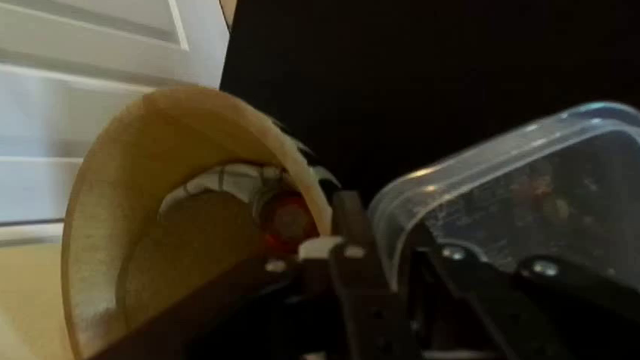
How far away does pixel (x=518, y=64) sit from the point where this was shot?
About 42cm
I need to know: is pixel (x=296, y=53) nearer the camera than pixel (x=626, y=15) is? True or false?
False
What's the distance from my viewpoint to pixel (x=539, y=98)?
About 41cm
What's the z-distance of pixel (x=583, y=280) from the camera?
About 12cm
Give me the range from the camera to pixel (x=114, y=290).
About 50cm
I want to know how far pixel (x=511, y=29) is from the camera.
About 42cm
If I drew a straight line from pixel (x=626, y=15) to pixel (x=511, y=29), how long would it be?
About 7cm
